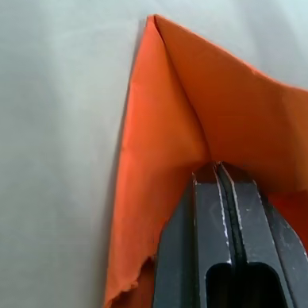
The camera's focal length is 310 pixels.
> Find which of the surface at (98, 154) and the point @ (176, 66) lies farther from the camera.
[A] the surface at (98, 154) [B] the point @ (176, 66)
B
> How far do you reckon the surface at (120, 97) is from the point @ (176, 66)?
[A] 0.050 m [B] 0.026 m
B
> What's the distance to the surface at (120, 97) from the camera position?
[A] 0.172 m [B] 0.102 m
B
> What's the z-distance of the surface at (176, 4) from the camera?
[A] 0.084 m [B] 0.138 m
B
> Is the surface at (247, 22) in excess of 0.1 m from the lens?
[A] Yes [B] No
A
